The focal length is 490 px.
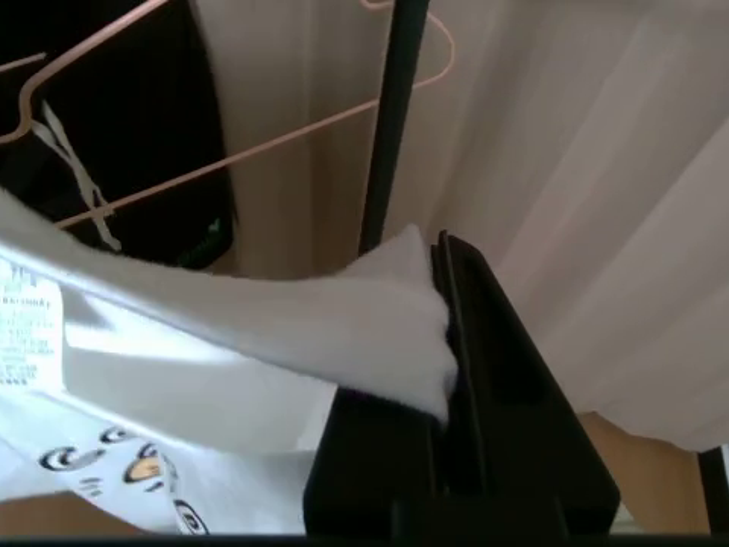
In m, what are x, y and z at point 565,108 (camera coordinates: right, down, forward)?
(0.234, -0.191, 0.560)

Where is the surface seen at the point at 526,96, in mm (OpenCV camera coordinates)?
(187, -203, 557)

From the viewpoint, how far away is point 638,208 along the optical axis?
2.152ft

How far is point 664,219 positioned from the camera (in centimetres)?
66.6

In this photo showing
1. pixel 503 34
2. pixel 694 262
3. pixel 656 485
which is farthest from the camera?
pixel 656 485

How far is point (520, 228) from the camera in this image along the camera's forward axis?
75.0 centimetres

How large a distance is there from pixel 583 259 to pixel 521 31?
0.397 m

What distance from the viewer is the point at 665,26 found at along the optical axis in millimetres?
463

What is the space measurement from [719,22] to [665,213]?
27.6 centimetres

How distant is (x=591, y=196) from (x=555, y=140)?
0.115 m

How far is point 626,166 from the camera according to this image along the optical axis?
0.603 metres

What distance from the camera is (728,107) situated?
50.9cm

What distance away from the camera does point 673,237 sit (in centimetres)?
69.5

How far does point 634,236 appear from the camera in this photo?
707 mm

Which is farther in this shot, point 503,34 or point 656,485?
point 656,485

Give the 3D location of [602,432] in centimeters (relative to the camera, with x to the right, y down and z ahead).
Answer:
(63.0, 42.1, 126.3)

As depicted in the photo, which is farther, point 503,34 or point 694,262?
point 694,262

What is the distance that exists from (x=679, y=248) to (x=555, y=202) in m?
0.211

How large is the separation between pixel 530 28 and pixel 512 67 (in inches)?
1.86

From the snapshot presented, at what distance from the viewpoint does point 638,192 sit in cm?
63.1

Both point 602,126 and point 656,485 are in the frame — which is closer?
point 602,126

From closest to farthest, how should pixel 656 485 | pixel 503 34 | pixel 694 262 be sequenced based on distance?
pixel 503 34 → pixel 694 262 → pixel 656 485

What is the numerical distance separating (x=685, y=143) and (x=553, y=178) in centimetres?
15.7
